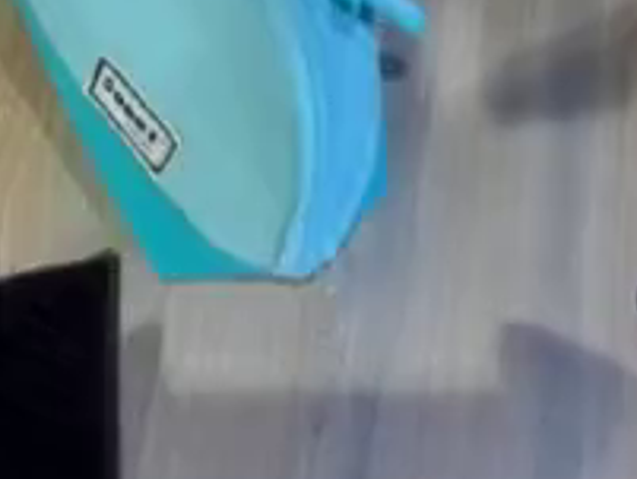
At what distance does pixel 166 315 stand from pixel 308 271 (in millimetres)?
51

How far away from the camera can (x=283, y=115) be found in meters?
0.281

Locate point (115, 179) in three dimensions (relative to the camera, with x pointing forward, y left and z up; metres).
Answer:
(0.326, 0.058, 0.017)

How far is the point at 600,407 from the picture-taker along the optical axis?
343 millimetres

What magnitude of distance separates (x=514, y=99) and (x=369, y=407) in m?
0.103

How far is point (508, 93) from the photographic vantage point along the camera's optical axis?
362 millimetres

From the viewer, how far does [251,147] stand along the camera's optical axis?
0.290 meters

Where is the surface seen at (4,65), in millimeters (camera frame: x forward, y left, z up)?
(354, 99, 55)

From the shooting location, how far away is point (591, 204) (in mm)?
356

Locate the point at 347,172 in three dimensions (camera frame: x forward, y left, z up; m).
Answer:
(0.309, -0.007, 0.018)

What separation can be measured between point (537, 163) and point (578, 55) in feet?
0.122

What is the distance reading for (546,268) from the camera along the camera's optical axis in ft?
1.151

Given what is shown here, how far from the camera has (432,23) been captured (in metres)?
0.366

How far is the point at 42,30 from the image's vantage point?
32.7 cm

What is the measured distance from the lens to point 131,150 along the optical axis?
1.029 feet
